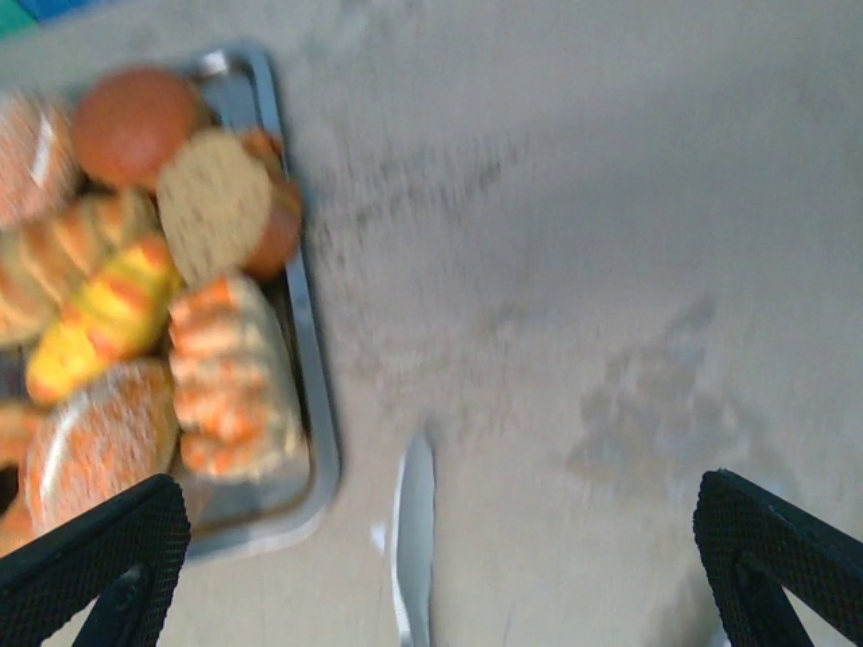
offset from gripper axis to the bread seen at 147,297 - Left 7.0 in, down 2.4 in.
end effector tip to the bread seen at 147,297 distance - 11.3 in.
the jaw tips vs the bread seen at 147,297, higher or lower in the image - Lower.
